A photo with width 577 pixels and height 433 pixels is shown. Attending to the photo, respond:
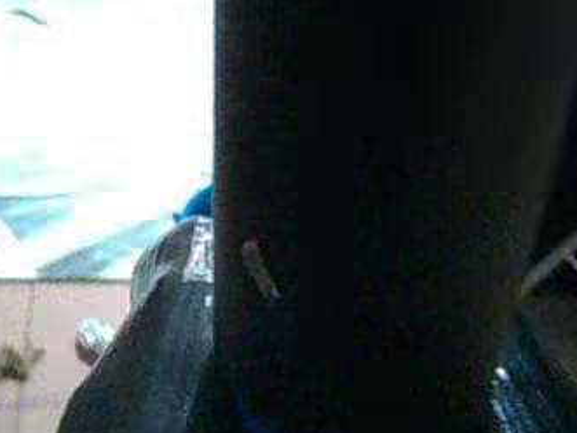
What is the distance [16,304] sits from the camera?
1.18 m

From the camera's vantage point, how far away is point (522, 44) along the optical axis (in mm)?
57

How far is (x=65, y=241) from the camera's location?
1327mm

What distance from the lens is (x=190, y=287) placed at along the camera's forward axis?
2.83 inches

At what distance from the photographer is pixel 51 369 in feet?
3.57

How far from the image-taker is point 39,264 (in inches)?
49.88

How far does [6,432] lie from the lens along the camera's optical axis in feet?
3.24

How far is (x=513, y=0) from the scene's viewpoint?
5.5 centimetres

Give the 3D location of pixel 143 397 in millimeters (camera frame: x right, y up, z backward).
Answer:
(-12, -15, -59)

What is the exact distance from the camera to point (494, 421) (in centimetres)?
6.1
